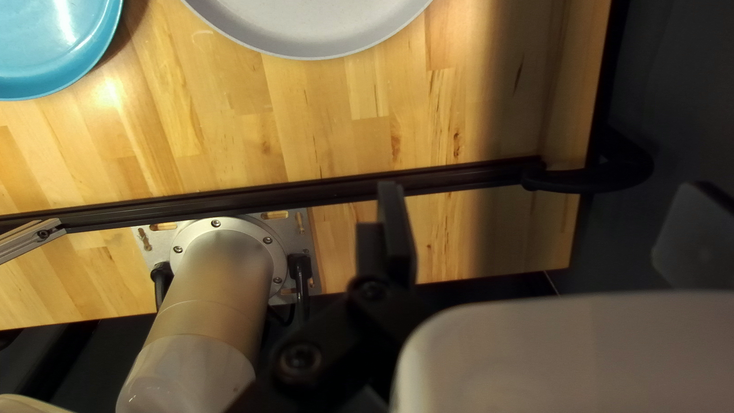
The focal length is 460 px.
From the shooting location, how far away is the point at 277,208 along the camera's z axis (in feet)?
1.524

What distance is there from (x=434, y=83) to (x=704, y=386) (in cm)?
38.0

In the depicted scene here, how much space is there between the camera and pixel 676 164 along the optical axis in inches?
18.79

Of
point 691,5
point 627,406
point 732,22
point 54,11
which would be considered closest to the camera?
point 627,406

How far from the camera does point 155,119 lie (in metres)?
0.420

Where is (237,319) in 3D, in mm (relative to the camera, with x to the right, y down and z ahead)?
(-107, 93, 377)

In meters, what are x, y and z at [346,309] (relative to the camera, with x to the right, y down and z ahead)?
(-0.005, 0.023, 0.103)

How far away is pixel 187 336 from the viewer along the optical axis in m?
0.347

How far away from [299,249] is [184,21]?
0.252m

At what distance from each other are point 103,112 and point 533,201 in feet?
1.423

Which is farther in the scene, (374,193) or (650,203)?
(650,203)

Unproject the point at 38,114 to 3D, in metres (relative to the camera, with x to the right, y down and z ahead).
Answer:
(-0.302, -0.084, 0.410)

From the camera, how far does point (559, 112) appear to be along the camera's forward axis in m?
0.443

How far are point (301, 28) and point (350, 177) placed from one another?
5.90 inches

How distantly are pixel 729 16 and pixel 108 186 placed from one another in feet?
1.907

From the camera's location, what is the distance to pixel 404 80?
417 millimetres

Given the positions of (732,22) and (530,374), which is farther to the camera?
(732,22)

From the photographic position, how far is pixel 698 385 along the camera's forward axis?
0.215 ft

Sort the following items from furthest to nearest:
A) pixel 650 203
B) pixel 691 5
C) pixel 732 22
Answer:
pixel 650 203, pixel 691 5, pixel 732 22

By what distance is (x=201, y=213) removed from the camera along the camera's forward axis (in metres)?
0.465

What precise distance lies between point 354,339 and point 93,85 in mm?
410

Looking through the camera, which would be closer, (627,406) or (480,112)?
(627,406)

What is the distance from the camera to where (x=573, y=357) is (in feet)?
0.228
